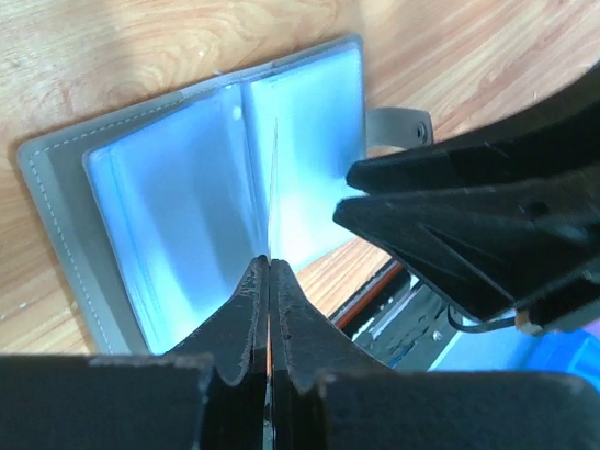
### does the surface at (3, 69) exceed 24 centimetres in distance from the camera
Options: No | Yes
No

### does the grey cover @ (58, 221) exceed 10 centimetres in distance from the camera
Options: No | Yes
Yes

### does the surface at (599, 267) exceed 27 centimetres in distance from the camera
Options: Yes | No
No

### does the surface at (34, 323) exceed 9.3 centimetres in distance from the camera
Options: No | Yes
Yes

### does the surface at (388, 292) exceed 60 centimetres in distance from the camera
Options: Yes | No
No

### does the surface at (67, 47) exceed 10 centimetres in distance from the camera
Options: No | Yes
Yes

